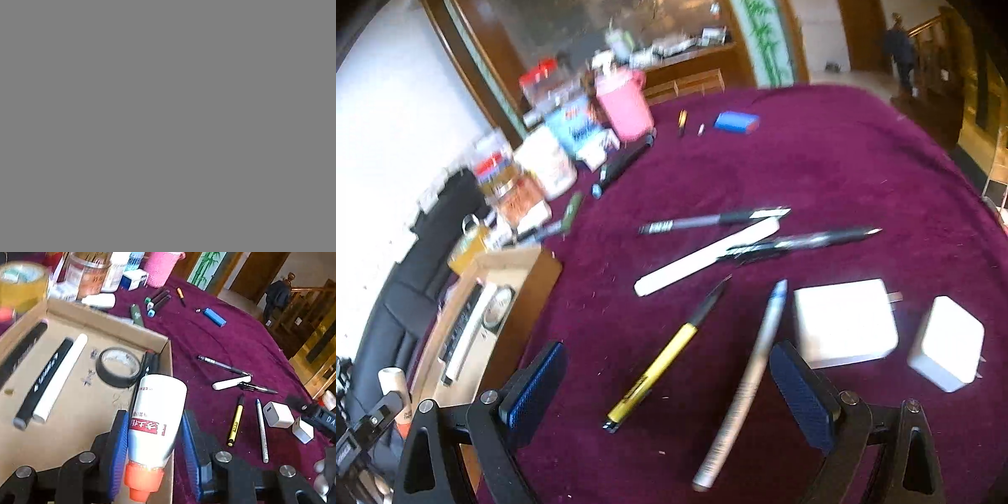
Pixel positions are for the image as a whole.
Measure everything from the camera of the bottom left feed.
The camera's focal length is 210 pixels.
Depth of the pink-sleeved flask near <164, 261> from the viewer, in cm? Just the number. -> 55.3
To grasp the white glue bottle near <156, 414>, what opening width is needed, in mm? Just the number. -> 25
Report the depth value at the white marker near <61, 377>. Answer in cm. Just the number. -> 22.4
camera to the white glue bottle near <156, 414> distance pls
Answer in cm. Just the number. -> 10.8
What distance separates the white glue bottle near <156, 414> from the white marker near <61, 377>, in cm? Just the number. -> 15.8
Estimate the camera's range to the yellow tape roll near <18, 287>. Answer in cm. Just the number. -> 26.9
